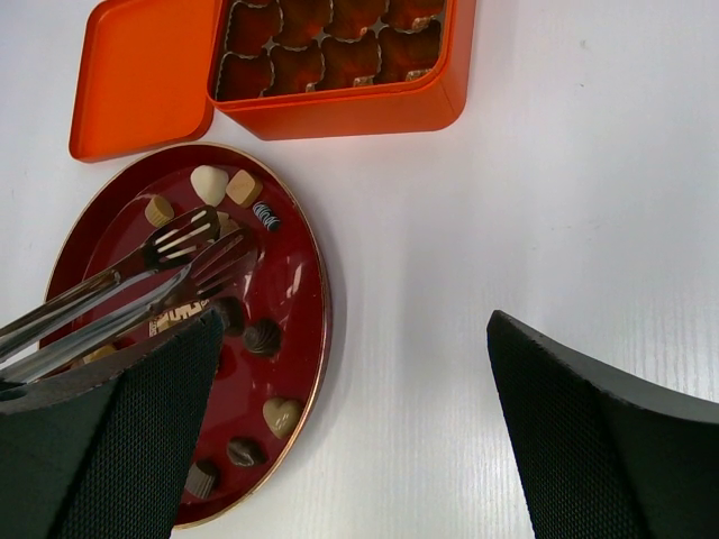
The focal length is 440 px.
Input: Please tell me the depth of the plate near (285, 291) as seen from the camera.
A: 33.1 centimeters B: 18.2 centimeters
Output: A
Input: For alignment with the plate, would you move the gripper left or right?
A: right B: left
Output: B
Input: Figure out whether the orange lid lies left or right of the hand.
A: right B: left
Output: B
Input: Report the distance the orange lid lies ahead of the fingertips along the gripper's heading.
A: 67.7 centimeters B: 33.1 centimeters
Output: B
